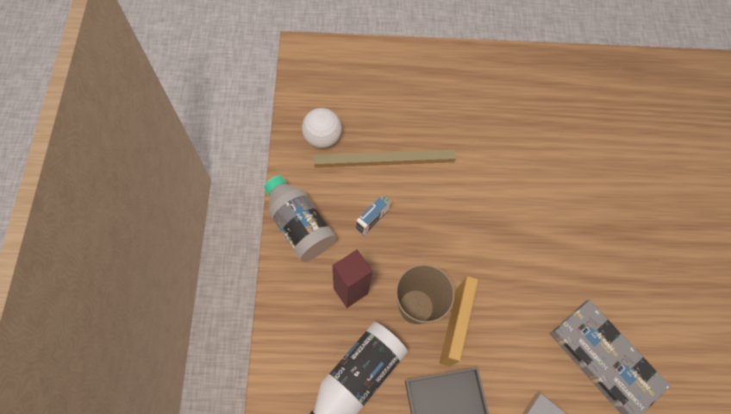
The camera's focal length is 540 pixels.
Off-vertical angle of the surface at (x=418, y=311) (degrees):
90°
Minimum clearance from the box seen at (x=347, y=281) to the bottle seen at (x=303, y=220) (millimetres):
50 millimetres
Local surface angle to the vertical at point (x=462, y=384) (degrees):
90°
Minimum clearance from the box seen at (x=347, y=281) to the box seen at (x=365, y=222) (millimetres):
56 millimetres
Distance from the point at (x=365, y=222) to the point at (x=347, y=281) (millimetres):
130 millimetres
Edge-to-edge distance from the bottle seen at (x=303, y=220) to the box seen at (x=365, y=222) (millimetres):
34 millimetres
